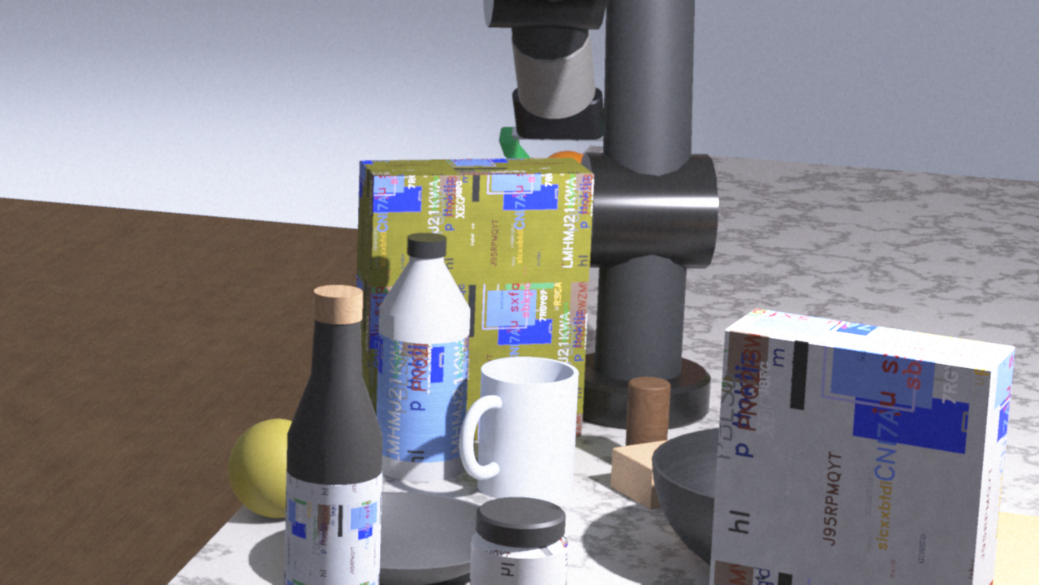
- Find the depth of the bottle at x=423, y=366. Round it. Don't use digits.
- one hundred ninety-seven centimetres
- teleop here, will the bottle at x=423, y=366 fit between the pads at 10 centimetres open? Yes or no?
- yes
- I'm about to grab the cylinder at x=647, y=410. How wide is it? Round it. Don't use digits.
- three centimetres
- Please estimate the real-world length of the cylinder at x=647, y=410, taking its longest visible dimension. Round it. Don't use digits.
- five centimetres
- Tell me which of the mug and the jar sits nearer to the lens.
- the jar
- How big is the bottle at x=423, y=366 along its longest side? Round it. Don't use digits.
- nineteen centimetres
